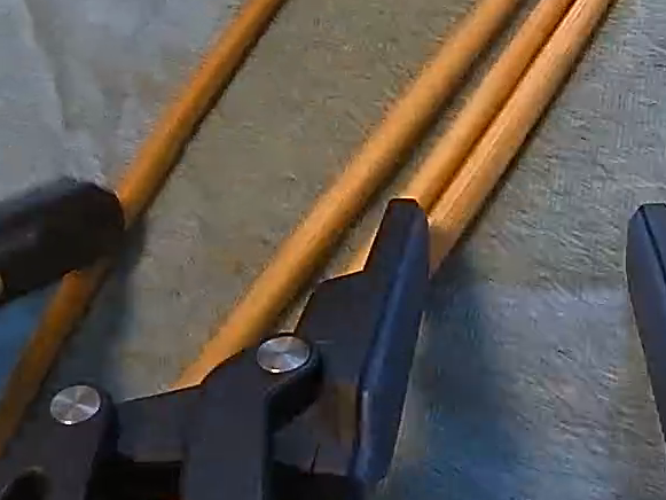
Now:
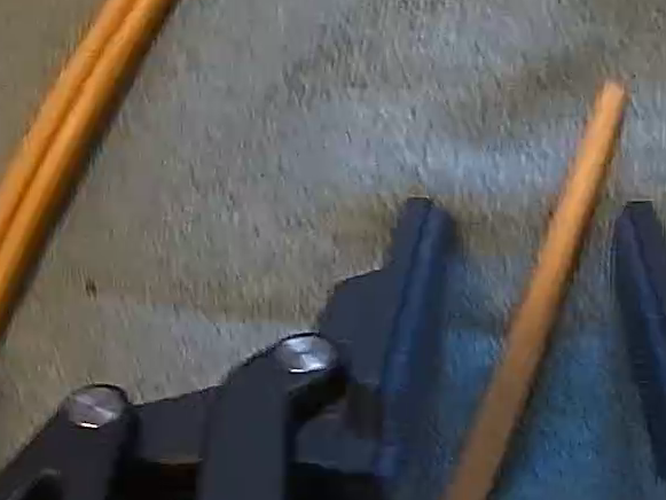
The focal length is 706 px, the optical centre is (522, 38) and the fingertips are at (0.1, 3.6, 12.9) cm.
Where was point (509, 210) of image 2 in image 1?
out of view
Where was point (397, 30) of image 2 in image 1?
out of view
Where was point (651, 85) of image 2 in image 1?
out of view
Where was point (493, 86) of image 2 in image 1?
out of view
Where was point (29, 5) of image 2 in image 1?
[347, 8]
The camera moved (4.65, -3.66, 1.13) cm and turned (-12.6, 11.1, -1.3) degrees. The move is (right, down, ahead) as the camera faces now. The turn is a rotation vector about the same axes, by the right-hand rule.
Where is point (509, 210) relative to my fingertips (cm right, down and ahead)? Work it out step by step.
Match in image 1: out of view, so can't triangulate
Estimated depth ≈ 12.9 cm
Right of the camera = (x − centre x) × depth ÷ focal length = (509 − 522) × 12.9 ÷ 706 = -0.2 cm
Down from the camera = (y − centre y) × depth ÷ focal length = (210 − 38) × 12.9 ÷ 706 = 3.1 cm
From the fingertips = (right, down, depth) − fingertips = (-0.2, 3.1, 12.9) − (0.1, 3.6, 12.9) = (-0.3, -0.5, 0.0) cm
Between the fingers? yes
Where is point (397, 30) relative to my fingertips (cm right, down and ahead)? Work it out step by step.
Match in image 1: out of view, so can't triangulate
Estimated depth ≈ 13.9 cm
Right of the camera = (x − centre x) × depth ÷ focal length = (397 − 522) × 13.9 ÷ 706 = -2.5 cm
Down from the camera = (y − centre y) × depth ÷ focal length = (30 − 38) × 13.9 ÷ 706 = -0.2 cm
From the fingertips = (right, down, depth) − fingertips = (-2.5, -0.2, 13.9) − (0.1, 3.6, 12.9) = (-2.6, -3.8, 1.0) cm
Between the fingers? no
